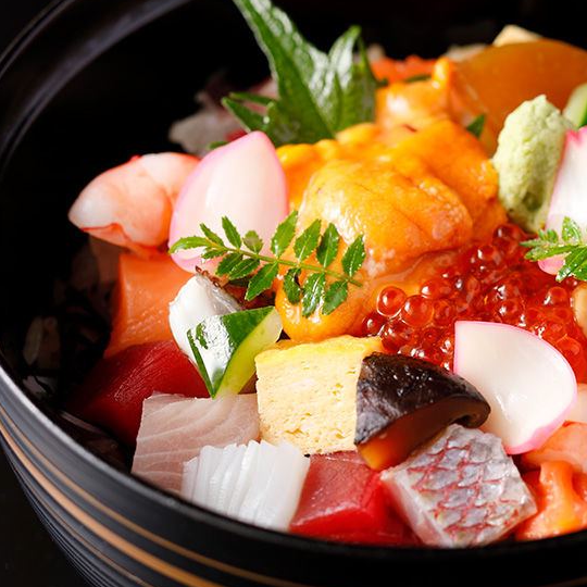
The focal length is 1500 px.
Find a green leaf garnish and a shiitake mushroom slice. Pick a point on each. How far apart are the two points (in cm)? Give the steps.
Green leaf garnish: at (267, 267), depth ≈ 25.7 cm
Shiitake mushroom slice: at (409, 407), depth ≈ 23.3 cm
Difference in the image plane ≈ 3.3 cm
Depth difference = 25.7 - 23.3 = 2.4 cm
Total distance = √(difference in the image plane² + depth difference²) = √(3.3² + 2.4²) = 4.1 cm
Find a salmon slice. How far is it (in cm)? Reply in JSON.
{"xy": [574, 502], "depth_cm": 23.5}
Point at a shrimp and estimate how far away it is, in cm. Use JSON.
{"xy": [134, 201], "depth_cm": 28.1}
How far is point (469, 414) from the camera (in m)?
0.242
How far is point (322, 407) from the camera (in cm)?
24.8
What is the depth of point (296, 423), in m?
0.249
